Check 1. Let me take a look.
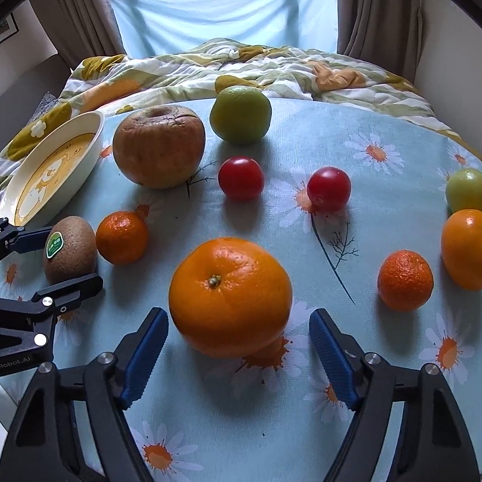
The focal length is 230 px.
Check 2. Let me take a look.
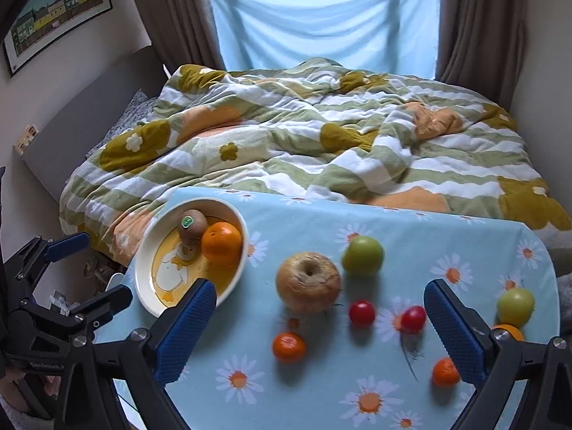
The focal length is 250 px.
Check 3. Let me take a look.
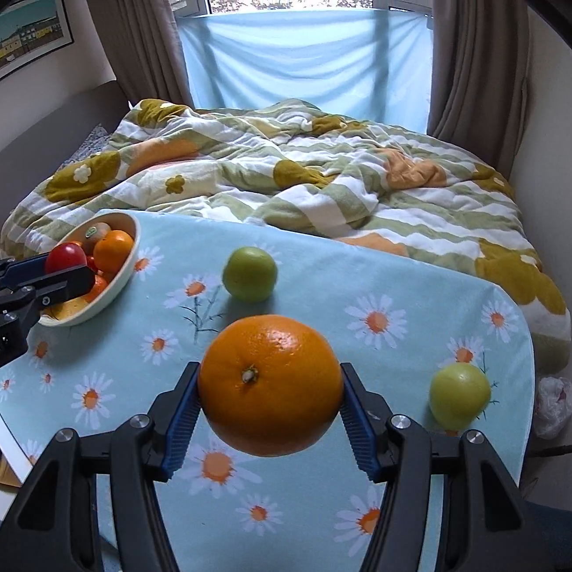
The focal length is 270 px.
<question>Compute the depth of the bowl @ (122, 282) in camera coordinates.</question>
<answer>About 28 centimetres.</answer>
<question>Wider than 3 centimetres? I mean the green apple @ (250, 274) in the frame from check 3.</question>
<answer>Yes.</answer>
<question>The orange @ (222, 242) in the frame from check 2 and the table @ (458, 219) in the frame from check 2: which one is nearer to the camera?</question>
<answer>The nearer one is the orange.</answer>
